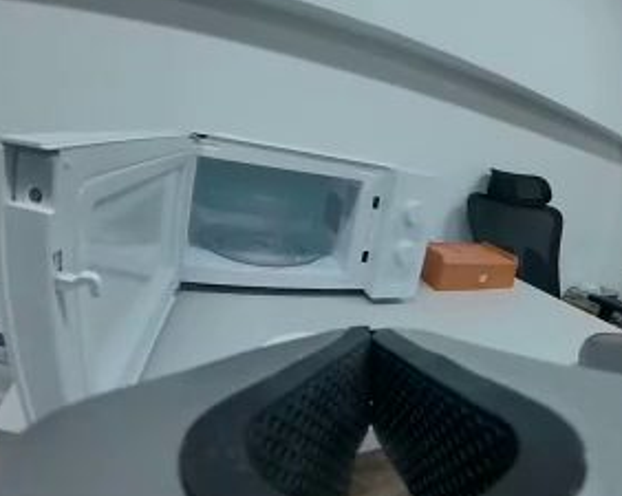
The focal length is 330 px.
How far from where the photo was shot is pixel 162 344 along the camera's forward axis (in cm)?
43.1

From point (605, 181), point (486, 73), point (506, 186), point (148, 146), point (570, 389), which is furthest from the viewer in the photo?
point (605, 181)

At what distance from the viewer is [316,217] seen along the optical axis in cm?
82.9

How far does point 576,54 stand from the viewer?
1231 millimetres

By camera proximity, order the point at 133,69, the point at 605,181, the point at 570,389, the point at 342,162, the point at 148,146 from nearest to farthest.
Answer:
the point at 570,389
the point at 148,146
the point at 342,162
the point at 133,69
the point at 605,181

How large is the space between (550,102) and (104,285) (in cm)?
188.9

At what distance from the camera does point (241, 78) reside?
1.065 meters

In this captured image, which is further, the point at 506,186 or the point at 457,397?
the point at 506,186

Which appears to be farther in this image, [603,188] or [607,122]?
[603,188]

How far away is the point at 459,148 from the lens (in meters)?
1.380

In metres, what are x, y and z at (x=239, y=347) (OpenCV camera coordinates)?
(-0.096, 0.134, 0.459)

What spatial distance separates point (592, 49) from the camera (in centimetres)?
124.7

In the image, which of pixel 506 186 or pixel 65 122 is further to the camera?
pixel 506 186

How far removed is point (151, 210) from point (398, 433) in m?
0.350

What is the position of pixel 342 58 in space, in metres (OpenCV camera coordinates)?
(0.105, -0.712, 1.120)

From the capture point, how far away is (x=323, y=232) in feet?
2.541

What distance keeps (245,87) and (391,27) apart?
0.569 metres

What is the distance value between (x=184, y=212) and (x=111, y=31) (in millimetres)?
894

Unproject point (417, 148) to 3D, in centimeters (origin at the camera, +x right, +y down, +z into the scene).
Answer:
(45.4, -41.7, 132.6)

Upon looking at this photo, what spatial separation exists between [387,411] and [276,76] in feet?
3.921

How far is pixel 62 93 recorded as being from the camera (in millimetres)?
936

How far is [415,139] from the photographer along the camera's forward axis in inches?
51.55

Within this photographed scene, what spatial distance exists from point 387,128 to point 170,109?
820 mm
